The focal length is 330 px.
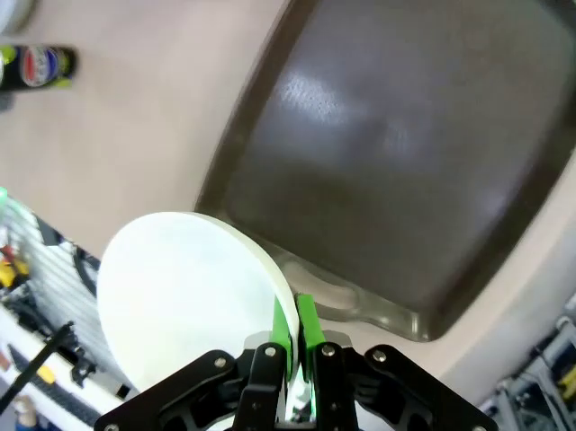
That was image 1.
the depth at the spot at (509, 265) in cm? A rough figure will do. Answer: 29 cm
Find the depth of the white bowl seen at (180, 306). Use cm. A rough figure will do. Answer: 16 cm
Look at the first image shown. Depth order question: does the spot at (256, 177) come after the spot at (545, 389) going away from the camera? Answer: no
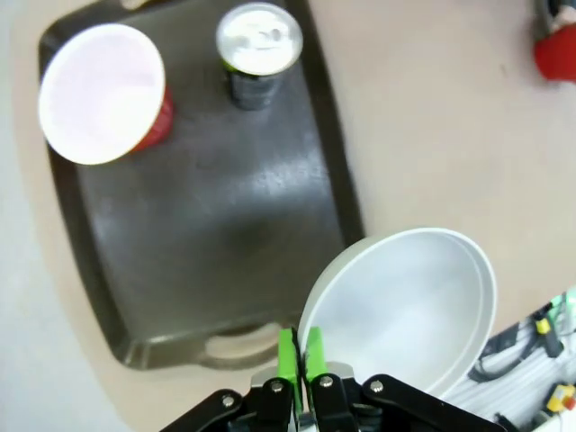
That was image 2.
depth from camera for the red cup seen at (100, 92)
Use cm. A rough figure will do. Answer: 18 cm
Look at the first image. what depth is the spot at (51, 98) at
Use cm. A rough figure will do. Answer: 30 cm
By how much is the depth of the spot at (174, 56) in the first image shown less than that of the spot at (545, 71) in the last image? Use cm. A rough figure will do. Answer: 6 cm
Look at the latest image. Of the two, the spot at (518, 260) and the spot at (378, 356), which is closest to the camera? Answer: the spot at (378, 356)
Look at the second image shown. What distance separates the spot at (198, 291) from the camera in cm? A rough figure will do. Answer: 32 cm
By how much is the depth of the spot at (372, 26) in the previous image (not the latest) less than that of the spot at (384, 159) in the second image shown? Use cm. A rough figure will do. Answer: 10 cm
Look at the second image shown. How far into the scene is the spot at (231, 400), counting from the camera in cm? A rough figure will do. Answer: 9 cm
